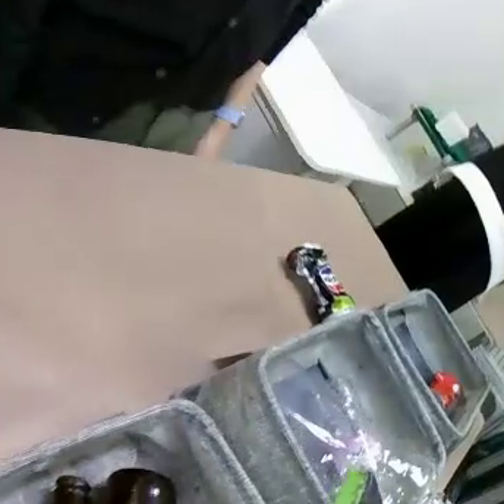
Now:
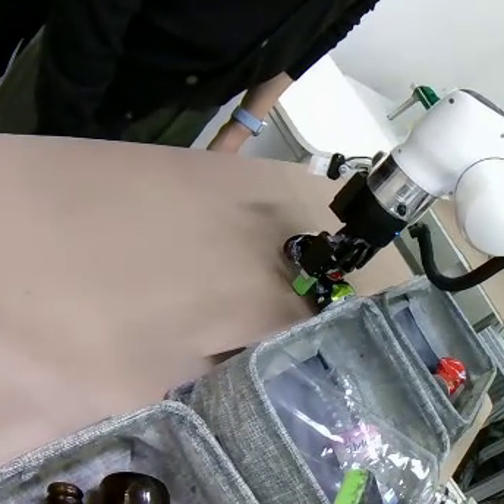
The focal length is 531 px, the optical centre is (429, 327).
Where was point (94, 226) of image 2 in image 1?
[104, 226]
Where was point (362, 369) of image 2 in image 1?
[361, 380]
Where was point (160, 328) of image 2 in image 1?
[167, 330]
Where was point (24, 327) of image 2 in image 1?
[34, 321]
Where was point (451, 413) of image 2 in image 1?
[447, 426]
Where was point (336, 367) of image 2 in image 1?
[336, 376]
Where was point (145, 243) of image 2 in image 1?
[154, 246]
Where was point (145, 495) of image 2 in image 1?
[154, 491]
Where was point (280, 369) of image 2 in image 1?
[283, 376]
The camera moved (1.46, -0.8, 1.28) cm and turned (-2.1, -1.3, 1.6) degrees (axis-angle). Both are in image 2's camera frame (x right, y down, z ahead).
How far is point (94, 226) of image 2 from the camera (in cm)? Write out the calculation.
In image 1: (104, 226)
Lens distortion: too large to triangulate
Depth ~ 44.5 cm
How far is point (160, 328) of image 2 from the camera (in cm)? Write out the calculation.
In image 1: (167, 330)
Lens distortion: too large to triangulate
Depth ~ 46.6 cm
